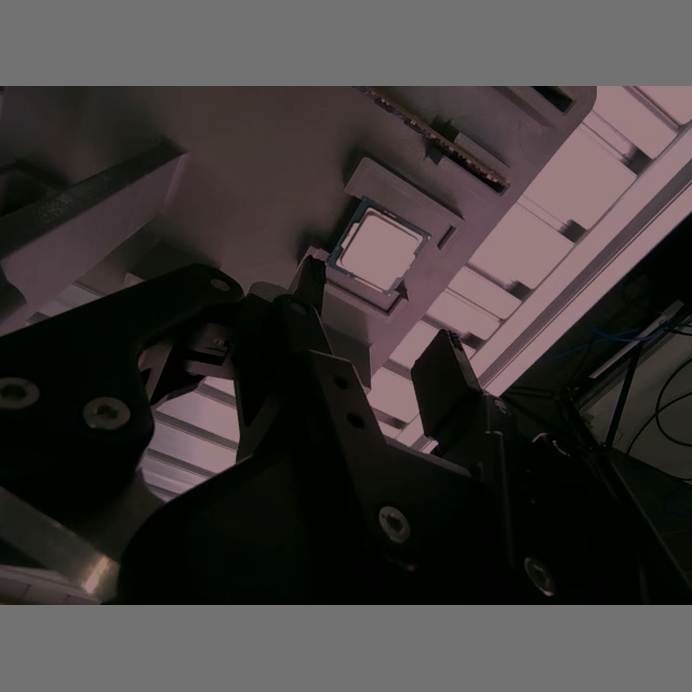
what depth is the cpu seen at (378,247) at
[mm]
204 millimeters
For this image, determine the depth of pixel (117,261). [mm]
225 millimeters
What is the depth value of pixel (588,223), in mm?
217 millimeters
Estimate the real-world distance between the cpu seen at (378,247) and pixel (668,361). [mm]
1265 millimeters
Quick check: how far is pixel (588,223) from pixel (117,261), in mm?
246 millimeters
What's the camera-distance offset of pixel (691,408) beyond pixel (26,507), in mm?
1178 millimeters
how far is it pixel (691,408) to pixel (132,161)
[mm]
1552 millimeters
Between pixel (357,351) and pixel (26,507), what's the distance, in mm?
191 millimeters
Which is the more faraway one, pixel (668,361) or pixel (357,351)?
pixel (668,361)
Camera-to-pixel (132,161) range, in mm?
164 millimeters
